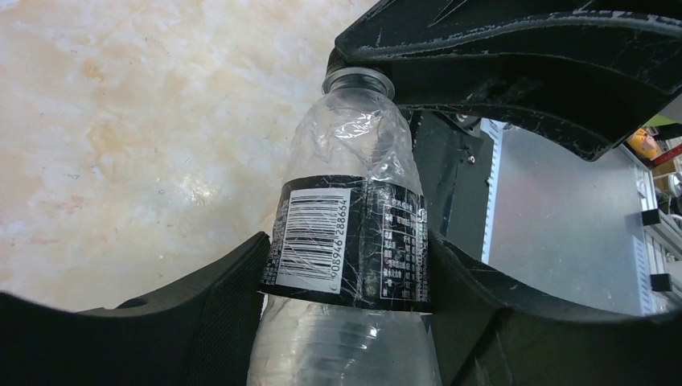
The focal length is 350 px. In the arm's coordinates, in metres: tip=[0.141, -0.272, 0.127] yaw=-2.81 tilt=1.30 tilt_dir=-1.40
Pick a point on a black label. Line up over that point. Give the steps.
Black label: pixel (347, 260)
Going straight down, the gripper lands at: (346, 238)
Offset right in the image: about -0.021 m
Offset up in the image: about -0.017 m
Image right, in the arm's axes = (cos(yaw), sin(yaw)) = (cos(-2.81), sin(-2.81)) = (-0.946, -0.326)
Image up, in the arm's axes = (-sin(yaw), cos(yaw)) = (0.326, -0.946)
Move = offset right * image right + offset up * image up = -0.021 * (-0.946, -0.326) + (-0.017) * (0.326, -0.946) = (0.014, 0.023) m
New position = tip + move = (0.141, -0.272) + (0.014, 0.023) = (0.155, -0.249) m
Length of the move = sqrt(0.014^2 + 0.023^2) = 0.027 m
Lined up before the move (within 0.02 m)? 0.027 >= 0.02, so no
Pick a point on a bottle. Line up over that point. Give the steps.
Bottle: pixel (330, 345)
Going straight down, the gripper lands at: (346, 238)
Offset right in the image: about -0.023 m
Offset up in the image: about -0.041 m
Image right, in the arm's axes = (cos(yaw), sin(yaw)) = (cos(-2.81), sin(-2.81)) = (-0.946, -0.326)
Image up, in the arm's axes = (-sin(yaw), cos(yaw)) = (0.326, -0.946)
Move = offset right * image right + offset up * image up = -0.023 * (-0.946, -0.326) + (-0.041) * (0.326, -0.946) = (0.008, 0.046) m
New position = tip + move = (0.141, -0.272) + (0.008, 0.046) = (0.149, -0.226) m
Length of the move = sqrt(0.008^2 + 0.046^2) = 0.047 m
Lined up before the move (within 0.02 m)? 0.047 >= 0.02, so no
